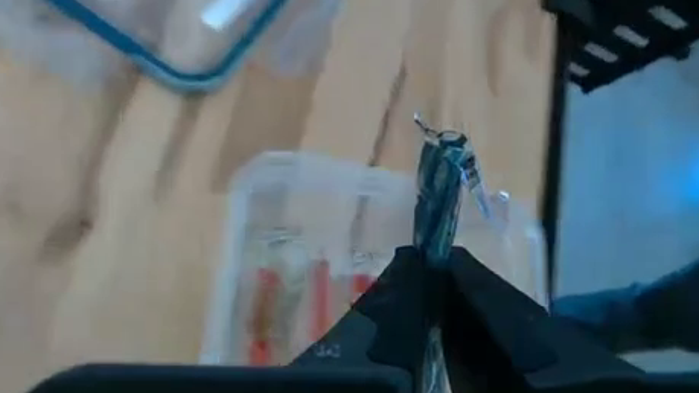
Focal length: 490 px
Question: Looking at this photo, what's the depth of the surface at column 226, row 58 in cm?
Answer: 30.6 centimeters

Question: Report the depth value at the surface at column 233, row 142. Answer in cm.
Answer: 30.1 centimeters

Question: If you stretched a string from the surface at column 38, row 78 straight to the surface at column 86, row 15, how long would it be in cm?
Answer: 4.5 centimeters

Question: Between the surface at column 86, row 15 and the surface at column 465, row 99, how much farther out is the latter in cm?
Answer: 10.6 centimeters

